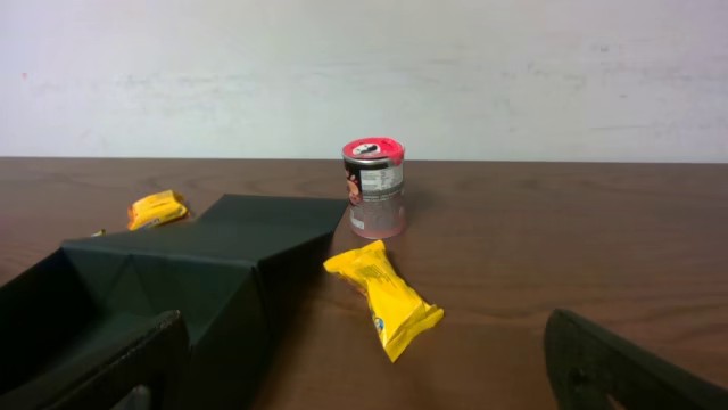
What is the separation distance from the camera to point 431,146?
2.043 ft

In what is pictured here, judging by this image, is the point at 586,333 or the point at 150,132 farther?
the point at 150,132

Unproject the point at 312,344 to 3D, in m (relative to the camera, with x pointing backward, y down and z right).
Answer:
(-0.308, 0.118, -0.040)

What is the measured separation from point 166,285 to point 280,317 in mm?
101

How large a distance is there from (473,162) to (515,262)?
25.6cm

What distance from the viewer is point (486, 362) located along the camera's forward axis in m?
0.278

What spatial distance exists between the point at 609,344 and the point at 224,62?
0.697 metres

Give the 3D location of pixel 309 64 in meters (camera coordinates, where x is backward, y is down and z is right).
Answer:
(-0.608, -0.229, -0.084)

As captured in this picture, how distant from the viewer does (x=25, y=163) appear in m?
0.787

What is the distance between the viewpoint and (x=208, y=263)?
0.289 meters

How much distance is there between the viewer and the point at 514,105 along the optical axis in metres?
0.559

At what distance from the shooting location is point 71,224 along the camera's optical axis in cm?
52.6

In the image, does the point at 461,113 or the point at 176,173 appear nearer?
the point at 461,113

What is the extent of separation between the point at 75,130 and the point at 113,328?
67.7 centimetres

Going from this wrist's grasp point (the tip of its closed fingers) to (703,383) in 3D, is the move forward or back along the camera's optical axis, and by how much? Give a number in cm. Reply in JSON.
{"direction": "back", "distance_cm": 3.5}

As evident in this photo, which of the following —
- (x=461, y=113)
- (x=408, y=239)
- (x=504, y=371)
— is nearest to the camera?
(x=504, y=371)

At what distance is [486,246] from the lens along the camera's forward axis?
40.2cm

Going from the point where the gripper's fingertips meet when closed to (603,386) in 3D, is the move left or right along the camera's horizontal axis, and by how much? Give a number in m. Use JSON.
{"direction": "right", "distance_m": 0.050}

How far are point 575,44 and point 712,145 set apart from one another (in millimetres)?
246

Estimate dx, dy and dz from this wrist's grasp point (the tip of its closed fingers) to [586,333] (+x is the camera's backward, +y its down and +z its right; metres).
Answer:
(0.016, -0.007, 0.049)

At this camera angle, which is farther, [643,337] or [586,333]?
[643,337]

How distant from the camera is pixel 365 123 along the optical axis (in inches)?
24.91

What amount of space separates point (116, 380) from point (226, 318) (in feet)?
0.602

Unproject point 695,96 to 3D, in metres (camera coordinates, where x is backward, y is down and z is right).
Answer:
(-0.496, -0.145, 0.455)

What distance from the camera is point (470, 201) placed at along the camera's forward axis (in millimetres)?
488

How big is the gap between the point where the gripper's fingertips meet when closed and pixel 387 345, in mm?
206

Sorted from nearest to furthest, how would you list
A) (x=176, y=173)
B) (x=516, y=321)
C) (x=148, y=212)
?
1. (x=516, y=321)
2. (x=148, y=212)
3. (x=176, y=173)
